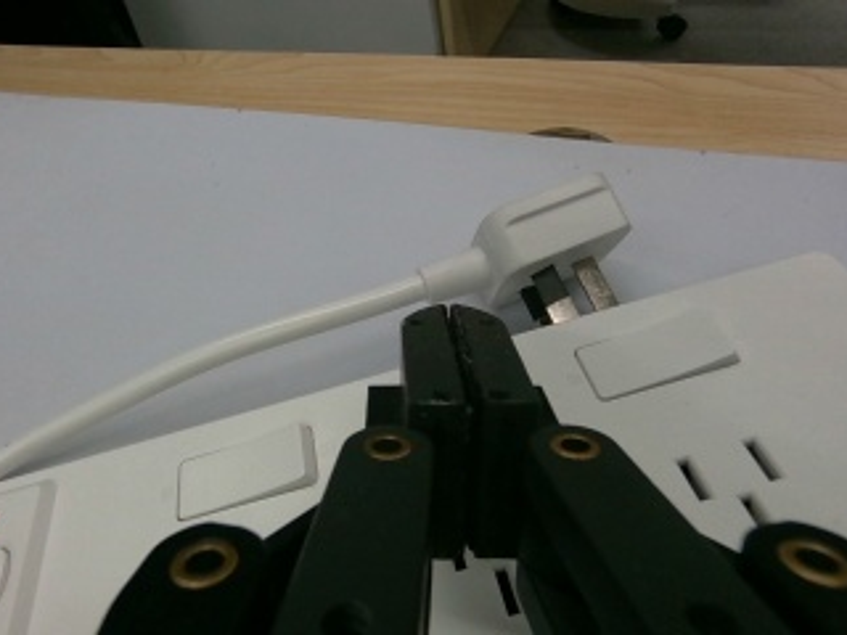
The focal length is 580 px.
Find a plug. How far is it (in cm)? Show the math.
Position in the image: (562, 228)
Endpoints: (424, 288), (620, 206)
Size in the image = sqrt((620 - 424)**2 + (288 - 206)**2) = 212 px
Real size ~ 5.2 cm
Distance = focal length * real size / size in the image = 580 * 5.2 / 212 = 14.2 cm
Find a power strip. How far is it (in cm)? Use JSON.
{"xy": [771, 392], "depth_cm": 10.9}
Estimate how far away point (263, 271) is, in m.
0.20
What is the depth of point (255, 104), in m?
0.33
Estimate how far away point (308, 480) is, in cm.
11.4
